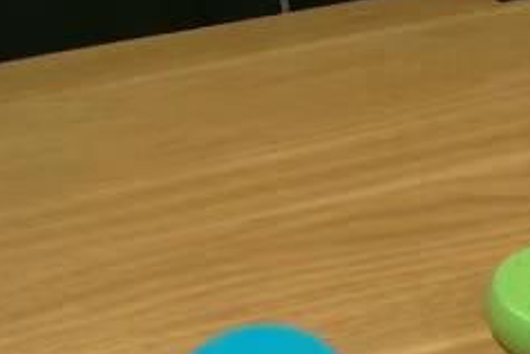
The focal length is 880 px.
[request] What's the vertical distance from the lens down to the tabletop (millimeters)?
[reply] 226
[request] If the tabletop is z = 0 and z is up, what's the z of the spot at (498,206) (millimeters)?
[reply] 0
